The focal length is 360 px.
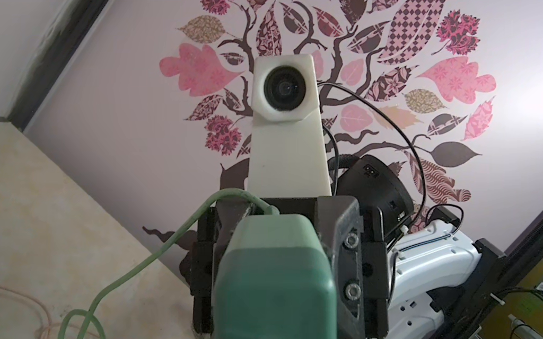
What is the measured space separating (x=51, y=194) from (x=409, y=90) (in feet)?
2.42

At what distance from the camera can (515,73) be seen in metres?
0.71

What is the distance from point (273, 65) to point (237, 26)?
0.64 meters

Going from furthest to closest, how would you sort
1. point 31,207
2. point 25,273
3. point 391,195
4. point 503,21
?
point 503,21
point 31,207
point 25,273
point 391,195

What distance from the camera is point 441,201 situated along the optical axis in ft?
2.45

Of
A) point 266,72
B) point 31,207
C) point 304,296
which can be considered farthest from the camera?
point 31,207

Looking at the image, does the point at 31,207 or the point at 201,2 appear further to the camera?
the point at 201,2

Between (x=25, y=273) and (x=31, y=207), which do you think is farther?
(x=31, y=207)

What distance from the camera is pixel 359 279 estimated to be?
0.16 m

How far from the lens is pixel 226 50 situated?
781 mm

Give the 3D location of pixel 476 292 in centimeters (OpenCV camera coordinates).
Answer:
(24.2, 13.5, 42.0)

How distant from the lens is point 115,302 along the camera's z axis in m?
0.58

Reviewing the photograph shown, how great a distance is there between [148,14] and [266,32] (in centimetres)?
27.4

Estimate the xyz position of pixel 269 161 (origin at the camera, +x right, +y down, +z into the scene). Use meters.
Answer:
(-0.001, -0.004, 0.184)

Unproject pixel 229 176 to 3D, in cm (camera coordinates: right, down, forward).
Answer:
(-9.4, 1.4, 80.0)

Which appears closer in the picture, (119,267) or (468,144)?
(119,267)

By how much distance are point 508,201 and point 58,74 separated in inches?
40.15

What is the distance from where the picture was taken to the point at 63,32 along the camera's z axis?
80.1 centimetres

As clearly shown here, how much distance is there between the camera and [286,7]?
0.76 metres

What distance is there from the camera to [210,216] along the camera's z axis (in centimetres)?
18.9

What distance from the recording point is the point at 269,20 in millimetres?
766

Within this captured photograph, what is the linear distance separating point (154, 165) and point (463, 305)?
0.66 m

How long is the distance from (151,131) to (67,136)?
212 mm
